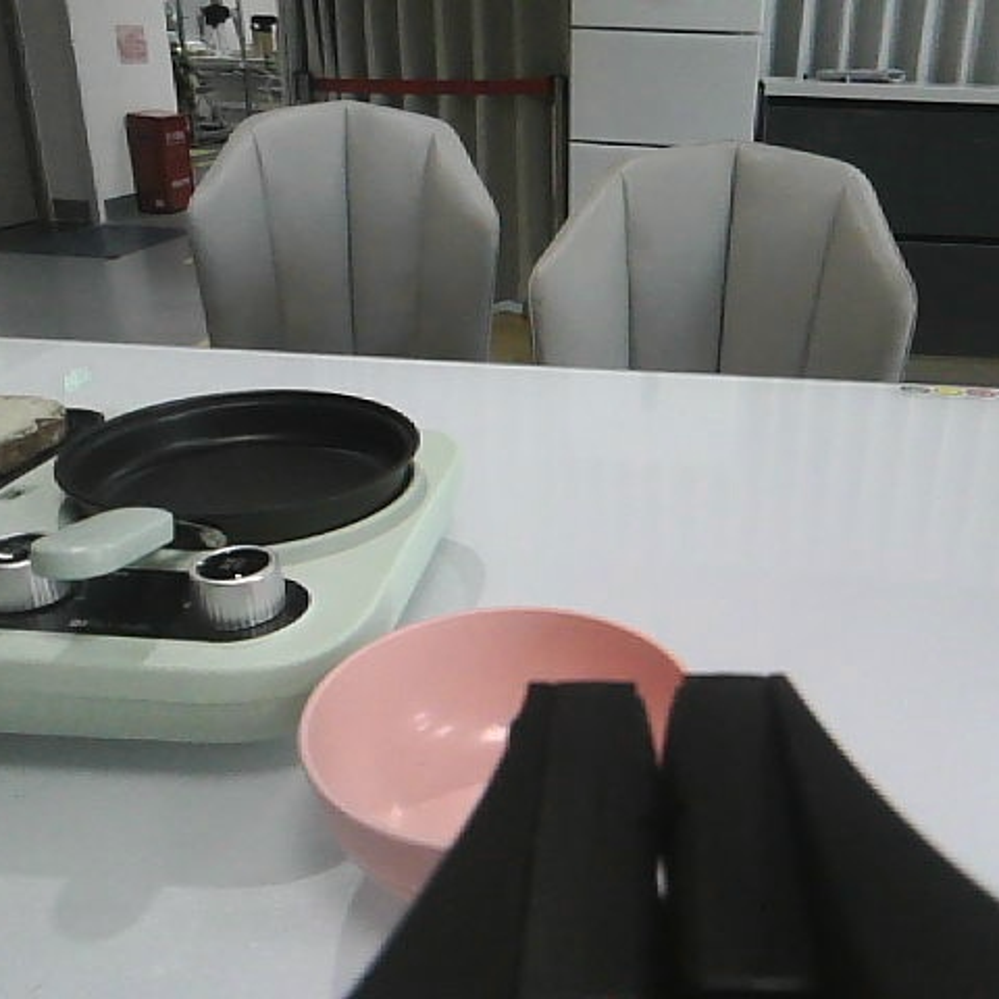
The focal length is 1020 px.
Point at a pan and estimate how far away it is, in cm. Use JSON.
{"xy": [269, 467], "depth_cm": 53.5}
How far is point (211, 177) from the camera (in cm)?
163.7
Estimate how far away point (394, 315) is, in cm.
179.6
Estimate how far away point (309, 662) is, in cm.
37.0
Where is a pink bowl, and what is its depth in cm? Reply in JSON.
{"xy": [402, 729], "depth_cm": 37.3}
